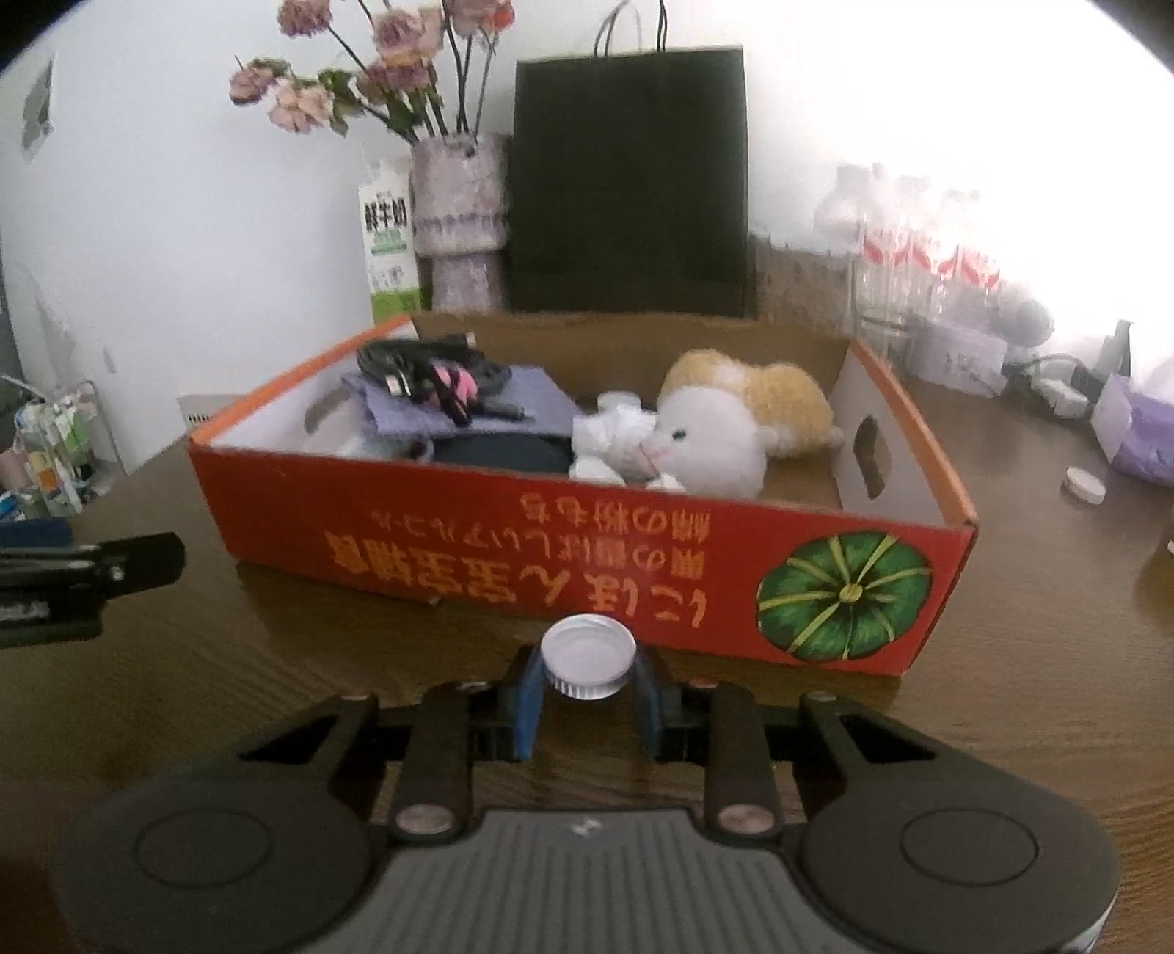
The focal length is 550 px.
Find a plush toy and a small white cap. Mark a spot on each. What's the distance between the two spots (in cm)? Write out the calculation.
Plush toy: pixel (784, 398), depth ≈ 28.8 cm
Small white cap: pixel (588, 650), depth ≈ 14.5 cm
Difference in the image plane ≈ 15.3 cm
Depth difference = 28.8 - 14.5 = 14.3 cm
Total distance = √(difference in the image plane² + depth difference²) = √(15.3² + 14.3²) = 20.9 cm
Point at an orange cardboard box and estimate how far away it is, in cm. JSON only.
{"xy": [837, 571], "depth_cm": 16.0}
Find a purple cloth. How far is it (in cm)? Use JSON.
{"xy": [532, 389], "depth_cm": 32.3}
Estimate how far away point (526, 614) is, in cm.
20.8
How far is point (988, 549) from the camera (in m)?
0.248
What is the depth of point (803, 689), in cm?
18.4
